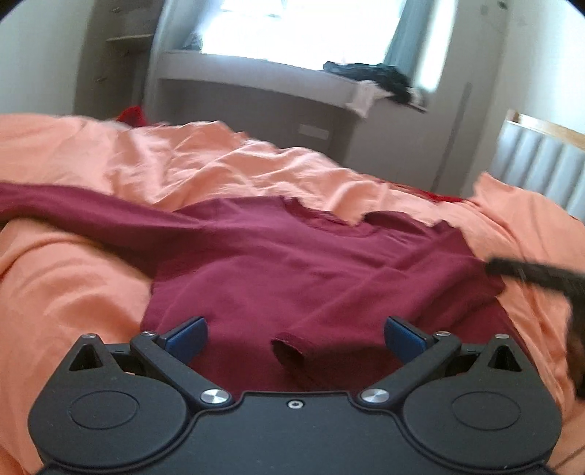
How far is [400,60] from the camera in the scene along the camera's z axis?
1.671 meters

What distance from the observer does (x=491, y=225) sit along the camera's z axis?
55.7 centimetres

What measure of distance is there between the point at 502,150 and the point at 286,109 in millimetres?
1561

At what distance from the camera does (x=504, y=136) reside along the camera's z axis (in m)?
1.132

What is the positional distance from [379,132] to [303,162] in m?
1.282

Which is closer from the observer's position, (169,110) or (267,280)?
(267,280)

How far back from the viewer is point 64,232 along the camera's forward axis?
0.176 meters

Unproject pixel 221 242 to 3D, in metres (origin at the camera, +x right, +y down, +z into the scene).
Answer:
(-0.075, -0.009, 0.268)

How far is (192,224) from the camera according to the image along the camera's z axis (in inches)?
10.89

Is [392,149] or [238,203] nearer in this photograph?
[238,203]

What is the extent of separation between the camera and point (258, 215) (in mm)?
347

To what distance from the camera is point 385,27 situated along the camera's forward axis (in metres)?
1.749

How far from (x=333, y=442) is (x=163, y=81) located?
1949 millimetres

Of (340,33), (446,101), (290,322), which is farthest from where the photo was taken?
(340,33)

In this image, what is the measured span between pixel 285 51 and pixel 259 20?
372 mm

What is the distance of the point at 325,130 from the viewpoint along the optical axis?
2038 mm

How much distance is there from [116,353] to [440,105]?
2.049 m

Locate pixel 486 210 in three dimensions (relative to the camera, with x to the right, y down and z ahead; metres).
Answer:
(0.530, -0.114, 0.622)

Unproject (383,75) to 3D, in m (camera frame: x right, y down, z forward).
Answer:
(0.551, -1.113, 1.409)

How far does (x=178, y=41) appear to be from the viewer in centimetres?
130.8

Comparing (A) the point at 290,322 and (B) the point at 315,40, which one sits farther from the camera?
(B) the point at 315,40

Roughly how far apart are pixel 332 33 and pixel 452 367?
2625 mm

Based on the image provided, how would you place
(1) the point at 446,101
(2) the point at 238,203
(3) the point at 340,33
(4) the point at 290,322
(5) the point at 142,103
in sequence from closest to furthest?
(4) the point at 290,322 → (2) the point at 238,203 → (5) the point at 142,103 → (1) the point at 446,101 → (3) the point at 340,33
